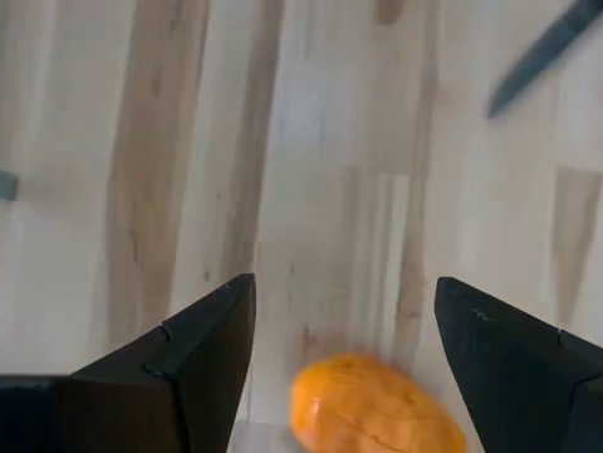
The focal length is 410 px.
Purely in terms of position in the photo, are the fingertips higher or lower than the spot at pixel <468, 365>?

Higher

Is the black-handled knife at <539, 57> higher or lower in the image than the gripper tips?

Higher

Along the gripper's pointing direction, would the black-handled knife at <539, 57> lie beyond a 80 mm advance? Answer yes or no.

Yes

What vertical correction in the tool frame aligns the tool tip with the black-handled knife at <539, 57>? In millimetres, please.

Up by 71 mm

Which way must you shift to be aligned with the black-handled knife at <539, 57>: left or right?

Right

